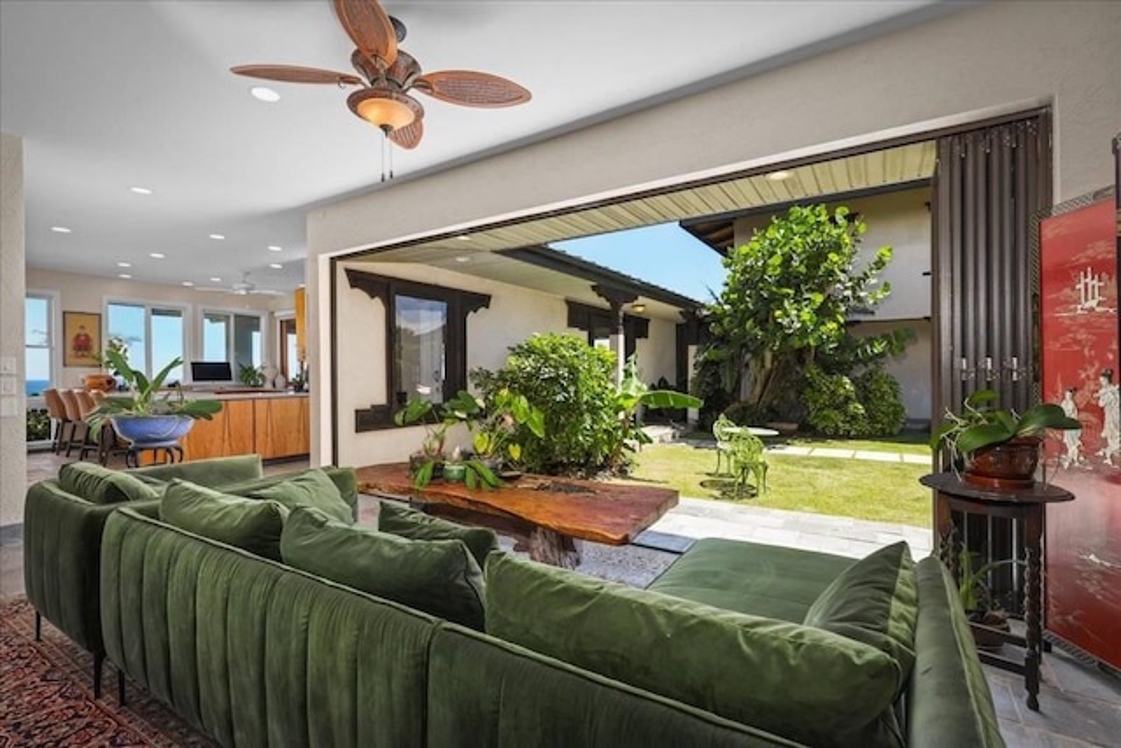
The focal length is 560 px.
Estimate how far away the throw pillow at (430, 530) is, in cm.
160.4
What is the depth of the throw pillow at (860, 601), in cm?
114.7
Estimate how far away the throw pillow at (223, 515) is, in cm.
175.1
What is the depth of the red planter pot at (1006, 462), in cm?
218.9
